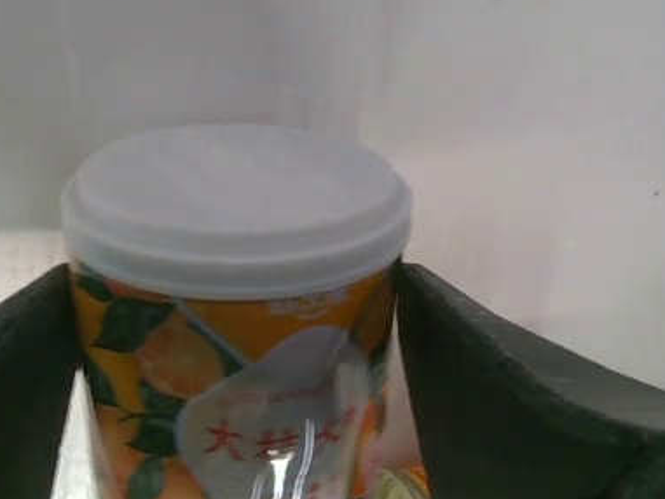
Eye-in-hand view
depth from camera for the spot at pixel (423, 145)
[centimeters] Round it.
around 18 cm
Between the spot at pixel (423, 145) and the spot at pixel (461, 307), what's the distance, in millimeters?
around 71 mm
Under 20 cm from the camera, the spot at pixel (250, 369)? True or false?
true
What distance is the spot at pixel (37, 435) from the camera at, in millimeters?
around 114 mm
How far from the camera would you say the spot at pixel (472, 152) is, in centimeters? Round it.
around 19 cm
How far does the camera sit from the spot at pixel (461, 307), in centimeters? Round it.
around 12 cm
